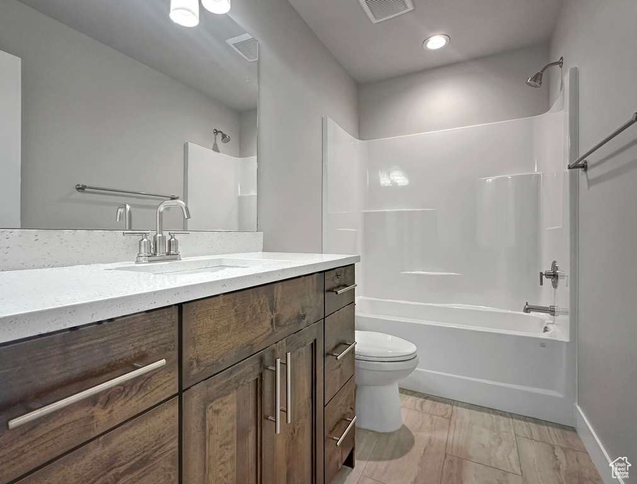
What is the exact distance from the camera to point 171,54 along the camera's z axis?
132cm

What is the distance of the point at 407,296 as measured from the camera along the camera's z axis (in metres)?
2.92

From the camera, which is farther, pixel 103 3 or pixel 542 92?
pixel 542 92

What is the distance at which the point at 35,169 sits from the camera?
91cm

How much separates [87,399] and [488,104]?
3.08 m

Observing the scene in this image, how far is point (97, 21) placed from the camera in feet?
3.49

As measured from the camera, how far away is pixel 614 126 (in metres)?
1.30

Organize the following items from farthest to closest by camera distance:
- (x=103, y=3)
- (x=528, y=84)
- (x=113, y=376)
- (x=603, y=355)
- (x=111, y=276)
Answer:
(x=528, y=84)
(x=603, y=355)
(x=103, y=3)
(x=111, y=276)
(x=113, y=376)

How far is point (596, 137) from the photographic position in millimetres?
1488

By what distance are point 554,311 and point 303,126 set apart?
196 centimetres

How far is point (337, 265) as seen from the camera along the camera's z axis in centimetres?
124

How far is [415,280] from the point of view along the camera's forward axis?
2.90 metres

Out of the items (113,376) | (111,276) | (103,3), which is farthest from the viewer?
(103,3)

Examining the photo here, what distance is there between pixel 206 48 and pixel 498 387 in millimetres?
2335

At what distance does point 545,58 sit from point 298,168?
81.5 inches

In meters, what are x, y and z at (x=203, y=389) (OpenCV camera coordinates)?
(-0.23, 0.29, 0.66)

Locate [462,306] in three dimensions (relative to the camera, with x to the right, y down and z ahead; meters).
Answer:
(1.16, 0.52, 2.70)

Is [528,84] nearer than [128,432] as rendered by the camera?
No

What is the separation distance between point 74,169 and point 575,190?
2.25m

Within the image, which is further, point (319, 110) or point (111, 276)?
point (319, 110)

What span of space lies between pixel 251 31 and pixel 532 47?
85.1 inches

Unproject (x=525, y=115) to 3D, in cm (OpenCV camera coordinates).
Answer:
(159, -97, 257)

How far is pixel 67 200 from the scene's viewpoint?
0.99 m
